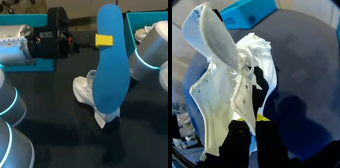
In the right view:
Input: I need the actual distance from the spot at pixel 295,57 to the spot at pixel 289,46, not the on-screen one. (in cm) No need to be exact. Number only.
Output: 5
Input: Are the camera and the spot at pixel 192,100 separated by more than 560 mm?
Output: no
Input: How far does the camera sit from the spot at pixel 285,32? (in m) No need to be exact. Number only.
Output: 0.21
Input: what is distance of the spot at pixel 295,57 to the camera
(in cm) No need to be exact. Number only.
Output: 18
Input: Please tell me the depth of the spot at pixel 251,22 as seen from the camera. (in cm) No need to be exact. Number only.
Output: 26
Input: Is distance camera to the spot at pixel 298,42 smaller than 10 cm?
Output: no
